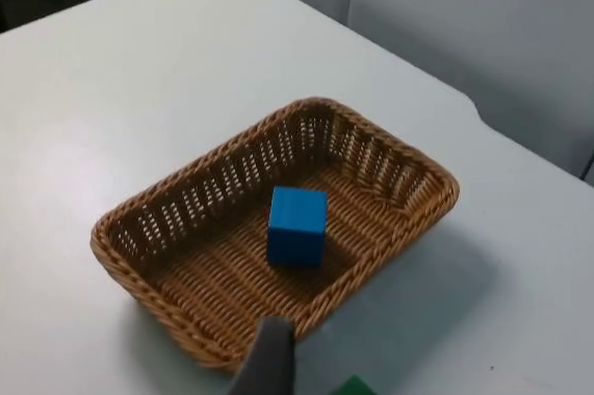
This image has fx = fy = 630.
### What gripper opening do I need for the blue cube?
The width of the blue cube is 5.0cm.

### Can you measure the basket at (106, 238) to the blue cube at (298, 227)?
Between the basket and the blue cube, the distance is 15.9cm.

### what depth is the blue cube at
From the viewpoint of this photo, the blue cube is 54.0cm away.

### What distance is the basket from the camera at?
The basket appears at a camera distance of 52.0cm.

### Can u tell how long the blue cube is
The real-world length of the blue cube comes to approximately 7.2cm.

